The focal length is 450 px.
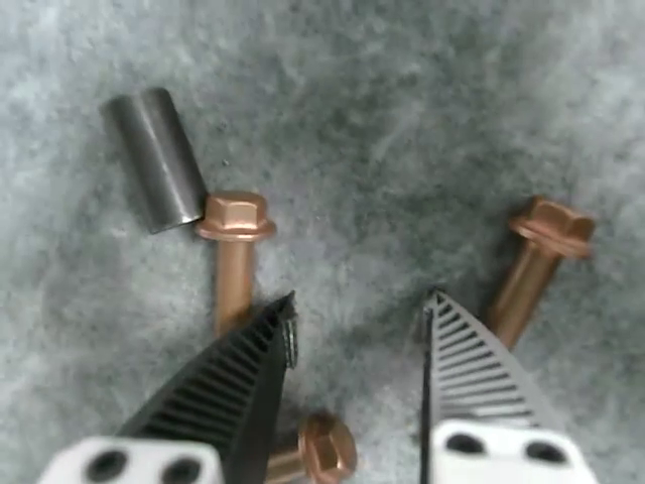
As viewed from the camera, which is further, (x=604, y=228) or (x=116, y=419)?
(x=116, y=419)

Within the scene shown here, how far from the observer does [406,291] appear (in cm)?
11.9

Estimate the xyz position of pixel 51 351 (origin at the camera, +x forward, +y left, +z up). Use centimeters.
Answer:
(14.0, 8.3, -3.3)

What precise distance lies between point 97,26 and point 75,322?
3.27 inches

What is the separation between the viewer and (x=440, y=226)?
4.48 inches

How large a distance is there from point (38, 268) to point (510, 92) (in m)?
0.14

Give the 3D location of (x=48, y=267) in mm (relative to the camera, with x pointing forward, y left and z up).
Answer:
(134, 80, -7)

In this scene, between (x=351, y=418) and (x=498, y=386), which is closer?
(x=498, y=386)

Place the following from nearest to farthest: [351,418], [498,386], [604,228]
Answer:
[498,386] → [604,228] → [351,418]

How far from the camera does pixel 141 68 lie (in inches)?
4.65

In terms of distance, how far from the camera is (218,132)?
11.8 centimetres

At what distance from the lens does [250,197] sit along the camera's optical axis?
0.368 ft

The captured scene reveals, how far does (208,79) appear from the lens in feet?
0.38

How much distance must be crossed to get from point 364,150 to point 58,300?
0.328 ft

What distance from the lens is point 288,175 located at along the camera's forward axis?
0.12 meters

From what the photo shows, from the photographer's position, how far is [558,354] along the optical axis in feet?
0.38

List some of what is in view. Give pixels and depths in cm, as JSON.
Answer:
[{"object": "loose sleeve", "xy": [155, 162], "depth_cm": 10.9}]
